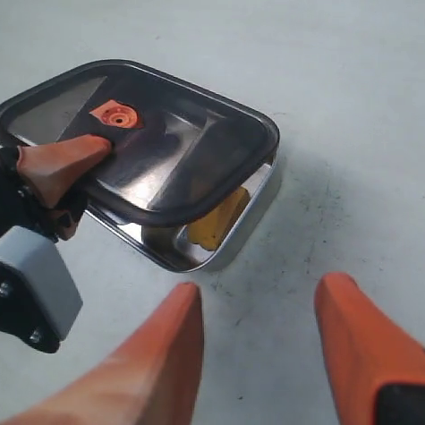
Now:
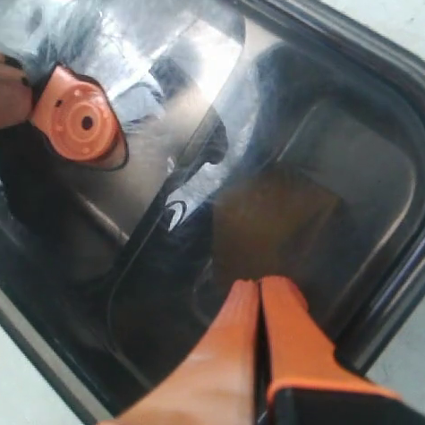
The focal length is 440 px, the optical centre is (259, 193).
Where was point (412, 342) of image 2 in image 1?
[260, 270]
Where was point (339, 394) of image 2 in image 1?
on the gripper
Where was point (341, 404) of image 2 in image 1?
on the gripper
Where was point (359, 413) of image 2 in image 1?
on the gripper
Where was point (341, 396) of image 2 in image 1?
on the gripper
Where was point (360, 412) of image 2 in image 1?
on the gripper
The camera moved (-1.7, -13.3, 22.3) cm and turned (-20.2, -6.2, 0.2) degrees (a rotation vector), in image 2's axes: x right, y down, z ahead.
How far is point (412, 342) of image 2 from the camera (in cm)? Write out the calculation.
Same point in image 1: (260, 270)
Lens distortion: small
Corrected for the turn = (260, 270) rotated by (20.2, 6.2, -0.2) degrees = (308, 113)
Disparity in y = 113 - 342 = -229 px
Pixels from centre = 113 - 193 = -80 px
Depth = (focal length * move down - pixels from centre * move ahead) / disparity = (440 * (-13.3) - (-80) * 22.3) / (-229) = (-5852 - (-1784)) / (-229) = -4068 / (-229) = 17.8 cm
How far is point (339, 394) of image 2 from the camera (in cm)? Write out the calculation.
Same point in image 1: it moves with the camera, so can't triangulate
Depth ~ 6.7 cm
